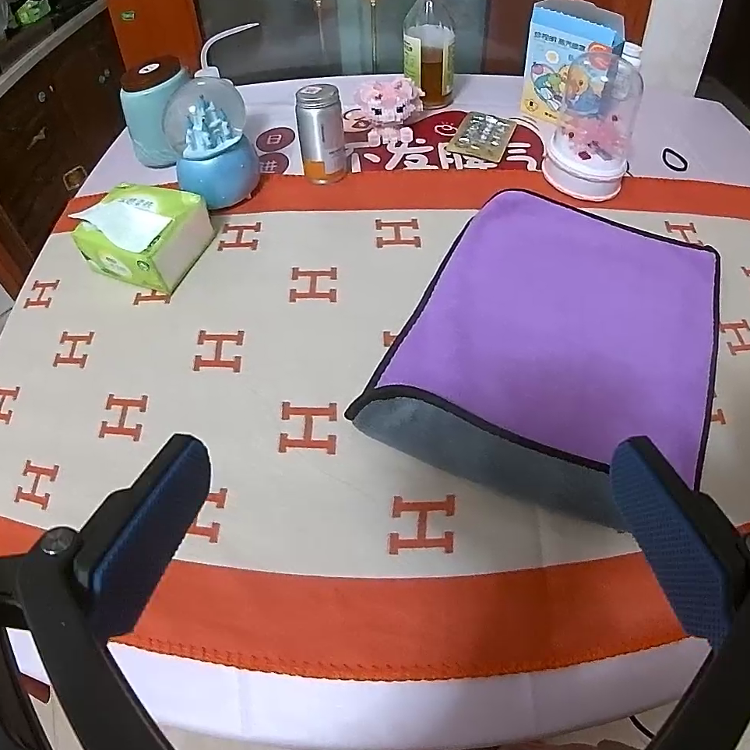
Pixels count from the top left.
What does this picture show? It shows an open gripper over a table with a patterned cloth, a purple towel-like cloth and various household items and ornaments along the back.
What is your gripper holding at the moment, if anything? The gripper is open and isn't holding anything.
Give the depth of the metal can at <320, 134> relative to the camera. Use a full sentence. Seen from the camera, the metal can at <320, 134> lies at a depth of 504 mm.
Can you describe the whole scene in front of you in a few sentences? A table is covered with a beige and orange cloth patterned with H shapes, and a purple cloth with a grey underside and dark edging lies on its right side. Towards the back are a green tissue pack, a blue snow globe, a silver container, a pink figurine, a bottle of brown liquid, a blister pack, a glass dome ornament and a light blue and yellow box. Two black gripper fingers with blue pads reach in from the lower corners.
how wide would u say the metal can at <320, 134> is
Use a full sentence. The estimated width of the metal can at <320, 134> is 54 mm.
